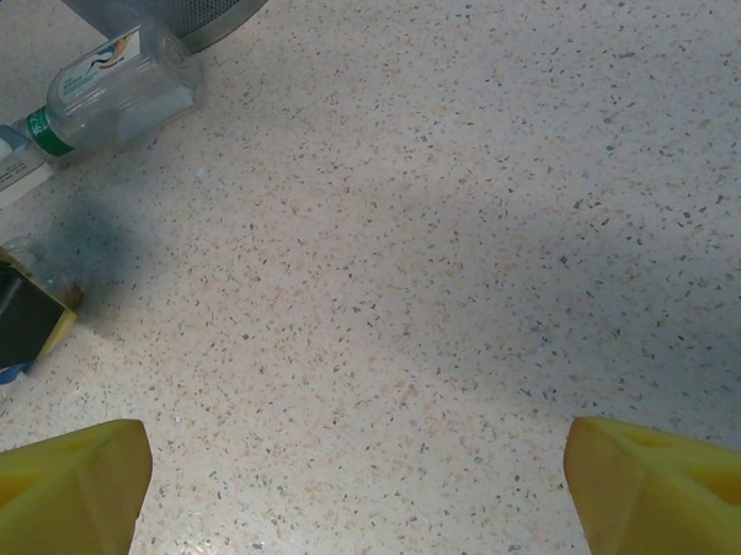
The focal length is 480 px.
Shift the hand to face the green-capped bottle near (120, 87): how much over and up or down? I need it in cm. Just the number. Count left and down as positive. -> [17, -3]
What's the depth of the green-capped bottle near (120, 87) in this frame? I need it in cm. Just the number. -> 34
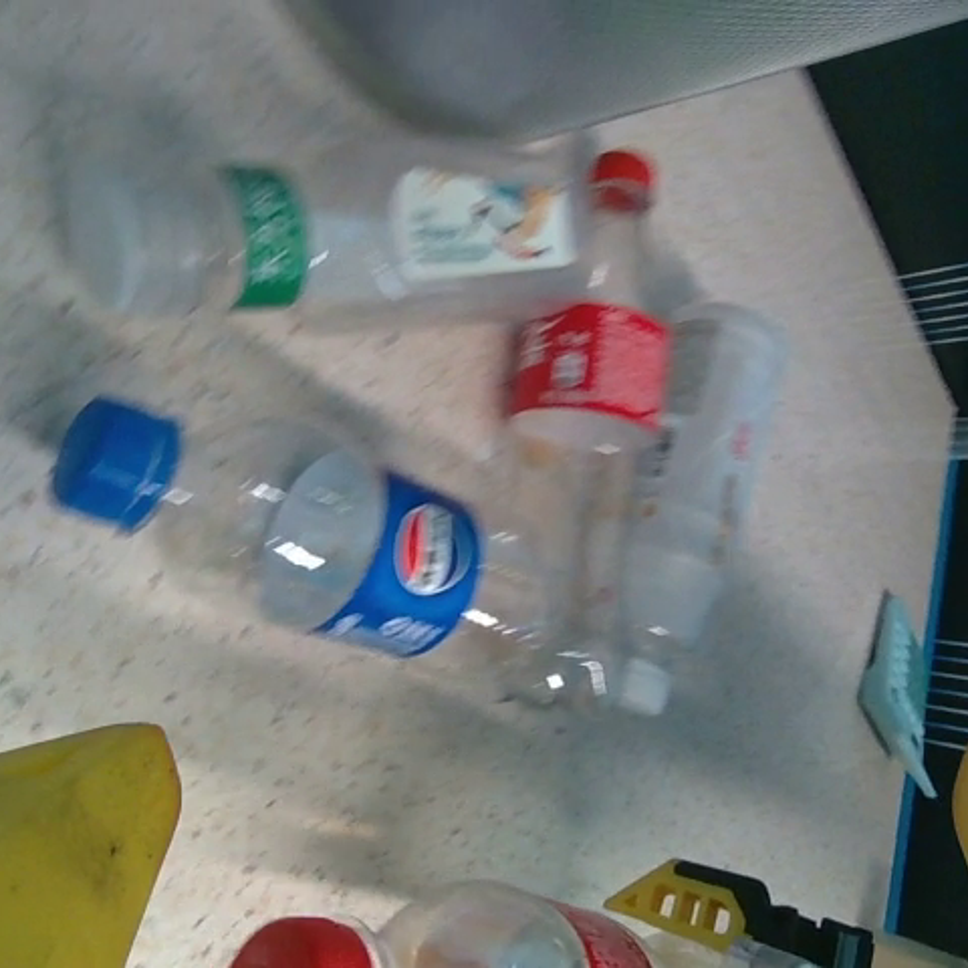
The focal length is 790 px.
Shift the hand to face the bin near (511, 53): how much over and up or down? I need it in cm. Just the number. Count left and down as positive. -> [2, -8]
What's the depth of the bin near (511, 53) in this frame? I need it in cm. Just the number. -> 24
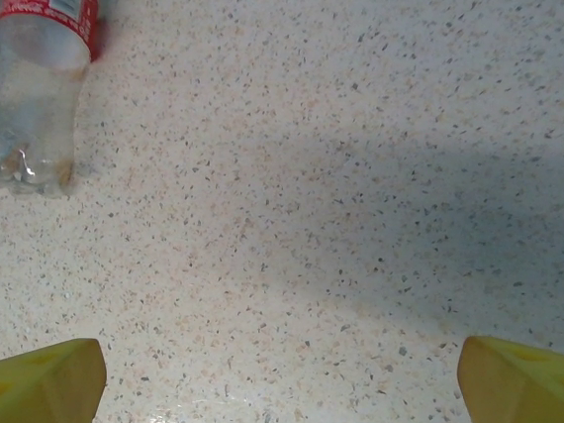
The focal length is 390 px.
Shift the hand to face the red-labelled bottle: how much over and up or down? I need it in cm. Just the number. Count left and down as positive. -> [16, -5]
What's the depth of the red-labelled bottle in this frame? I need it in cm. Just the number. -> 26
